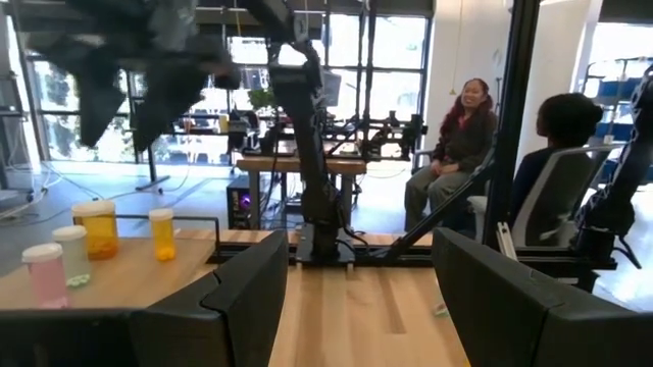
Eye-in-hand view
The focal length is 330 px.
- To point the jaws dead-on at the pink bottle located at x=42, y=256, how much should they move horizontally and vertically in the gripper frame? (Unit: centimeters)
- The gripper should go 26.5 centimeters to the left and 10.2 centimeters down.
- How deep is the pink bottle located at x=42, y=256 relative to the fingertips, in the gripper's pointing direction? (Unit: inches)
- Around 6.0 inches to go.
